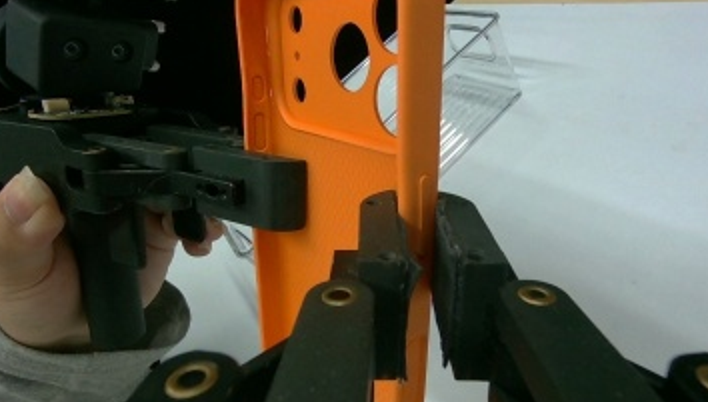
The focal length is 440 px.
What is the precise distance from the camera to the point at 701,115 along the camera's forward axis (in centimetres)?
25.9

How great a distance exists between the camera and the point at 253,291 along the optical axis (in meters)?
0.379

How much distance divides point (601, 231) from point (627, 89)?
125mm

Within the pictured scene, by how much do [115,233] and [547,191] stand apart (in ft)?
0.819

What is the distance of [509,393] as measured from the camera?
6.9 cm

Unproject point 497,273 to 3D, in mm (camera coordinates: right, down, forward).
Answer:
(23, 12, 69)

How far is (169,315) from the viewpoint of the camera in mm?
274

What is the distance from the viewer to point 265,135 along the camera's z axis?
0.142 metres

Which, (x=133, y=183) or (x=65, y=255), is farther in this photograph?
(x=65, y=255)

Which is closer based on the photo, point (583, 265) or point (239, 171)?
point (239, 171)

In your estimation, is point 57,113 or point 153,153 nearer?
point 153,153

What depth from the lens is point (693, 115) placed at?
0.261 metres

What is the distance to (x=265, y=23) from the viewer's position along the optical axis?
5.01 inches

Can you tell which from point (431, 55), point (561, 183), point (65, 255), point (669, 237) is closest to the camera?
point (431, 55)

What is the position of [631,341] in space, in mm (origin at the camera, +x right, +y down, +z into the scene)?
(135, 68, 203)

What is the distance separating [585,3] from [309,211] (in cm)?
39.5

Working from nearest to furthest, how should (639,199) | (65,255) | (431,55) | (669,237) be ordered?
(431,55)
(65,255)
(669,237)
(639,199)

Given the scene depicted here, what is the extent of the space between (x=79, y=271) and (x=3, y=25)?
105 millimetres

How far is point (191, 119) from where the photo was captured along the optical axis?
0.652ft

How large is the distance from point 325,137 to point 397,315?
0.060 meters

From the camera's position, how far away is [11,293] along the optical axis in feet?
0.619

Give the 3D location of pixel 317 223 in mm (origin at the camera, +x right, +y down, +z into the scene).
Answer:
(-11, 7, 133)

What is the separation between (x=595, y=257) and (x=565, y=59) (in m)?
0.198
